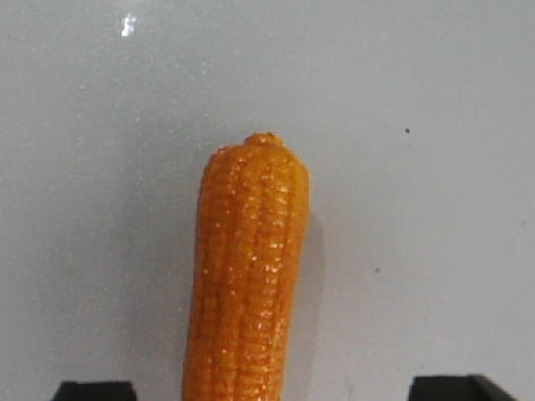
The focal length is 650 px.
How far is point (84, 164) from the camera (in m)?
0.294
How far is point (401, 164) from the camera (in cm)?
29.2
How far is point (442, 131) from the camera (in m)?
0.294
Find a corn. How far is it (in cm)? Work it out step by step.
Location: (254, 187)
Edge pixels: (191, 306), (288, 315)
Apparent size = √((288 - 191)² + (315 - 306)²) = 97 px
True size ≈ 3.8 cm
Depth = focal length · true size / apparent size = 650 · 3.8 / 97 = 25.5 cm
